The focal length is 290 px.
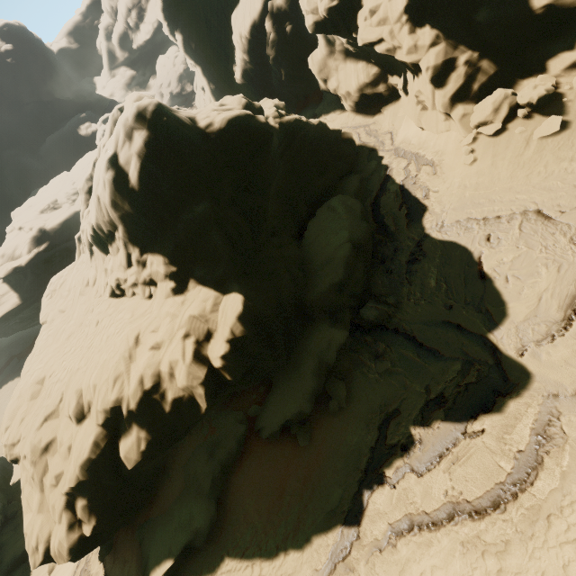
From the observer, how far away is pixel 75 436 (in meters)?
12.1

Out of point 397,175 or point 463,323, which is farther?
point 397,175

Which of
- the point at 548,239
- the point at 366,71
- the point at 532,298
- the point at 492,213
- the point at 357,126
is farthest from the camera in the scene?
the point at 357,126

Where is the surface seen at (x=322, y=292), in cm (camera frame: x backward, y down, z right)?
(-1303, 18, 157)

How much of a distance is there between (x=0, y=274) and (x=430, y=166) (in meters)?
51.5

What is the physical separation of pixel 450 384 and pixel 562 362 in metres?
2.95

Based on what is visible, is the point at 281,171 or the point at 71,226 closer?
the point at 281,171

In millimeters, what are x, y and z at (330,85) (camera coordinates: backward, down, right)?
(-24234, -17078, 3597)

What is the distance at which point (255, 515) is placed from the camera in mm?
10883

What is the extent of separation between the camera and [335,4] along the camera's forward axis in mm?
15883

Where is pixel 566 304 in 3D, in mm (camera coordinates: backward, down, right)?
(-8727, 505, 8440)

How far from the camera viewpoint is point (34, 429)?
44.8ft

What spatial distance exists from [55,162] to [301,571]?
80.8 m

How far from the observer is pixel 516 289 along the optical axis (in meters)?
9.80

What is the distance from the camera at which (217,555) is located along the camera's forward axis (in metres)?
11.0

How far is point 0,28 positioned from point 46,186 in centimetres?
4660

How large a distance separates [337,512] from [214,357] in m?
6.73

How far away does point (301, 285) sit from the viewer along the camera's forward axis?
13.3 m

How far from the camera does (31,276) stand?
40250 mm

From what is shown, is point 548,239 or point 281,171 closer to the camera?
point 548,239

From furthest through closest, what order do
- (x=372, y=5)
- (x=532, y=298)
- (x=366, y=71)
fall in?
1. (x=366, y=71)
2. (x=372, y=5)
3. (x=532, y=298)

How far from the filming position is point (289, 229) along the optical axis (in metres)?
17.3

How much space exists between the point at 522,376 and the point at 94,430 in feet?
49.9
